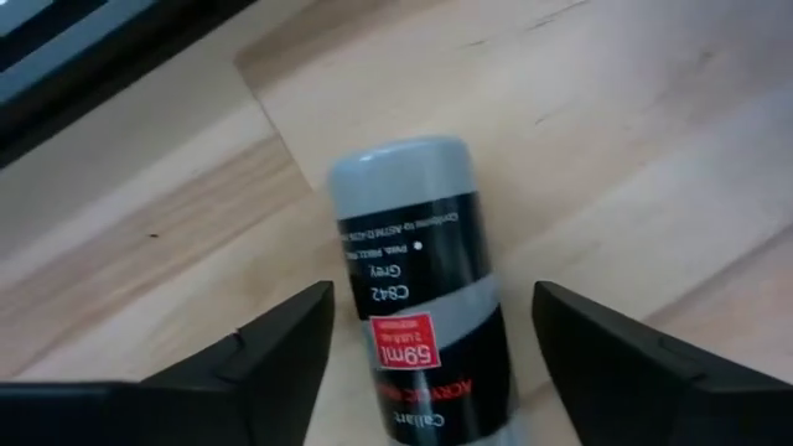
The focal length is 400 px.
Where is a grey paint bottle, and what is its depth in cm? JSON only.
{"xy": [421, 291], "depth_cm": 7.9}
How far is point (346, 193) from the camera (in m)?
0.08
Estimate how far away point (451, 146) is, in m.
0.08
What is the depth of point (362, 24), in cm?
10.9
